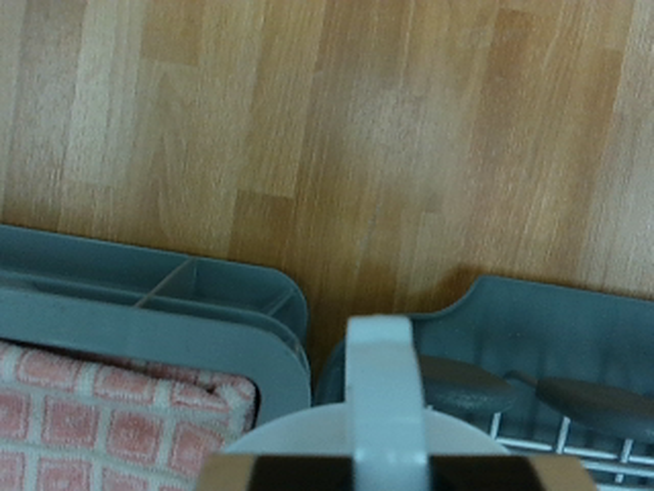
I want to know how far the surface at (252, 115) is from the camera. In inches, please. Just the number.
11.8

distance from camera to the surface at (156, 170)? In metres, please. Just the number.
0.300

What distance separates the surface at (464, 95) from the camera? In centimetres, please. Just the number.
30.5

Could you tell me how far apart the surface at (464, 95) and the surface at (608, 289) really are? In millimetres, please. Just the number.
123

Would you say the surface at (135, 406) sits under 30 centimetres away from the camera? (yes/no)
Yes

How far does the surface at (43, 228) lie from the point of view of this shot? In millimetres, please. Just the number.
301

